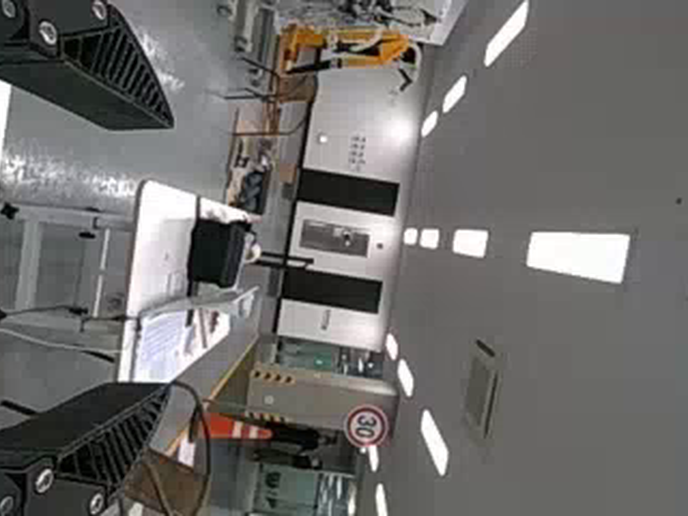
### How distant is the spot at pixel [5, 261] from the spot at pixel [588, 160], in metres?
Roughly 3.196 metres.

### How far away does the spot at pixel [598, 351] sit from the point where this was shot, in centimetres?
Roughly 261.1 centimetres.

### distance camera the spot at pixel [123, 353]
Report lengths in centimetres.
Roughly 109.2 centimetres.

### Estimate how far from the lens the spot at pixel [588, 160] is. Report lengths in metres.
Roughly 3.032 metres.

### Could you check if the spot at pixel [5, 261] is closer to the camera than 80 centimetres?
No.

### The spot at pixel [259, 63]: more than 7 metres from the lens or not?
No.

